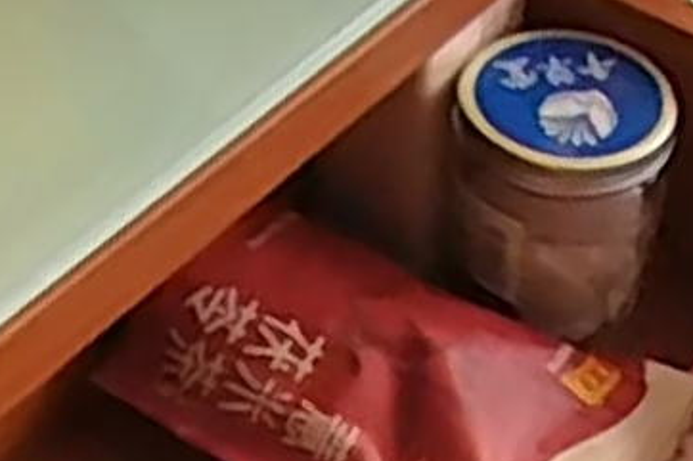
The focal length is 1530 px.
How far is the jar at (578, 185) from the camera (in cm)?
60.9
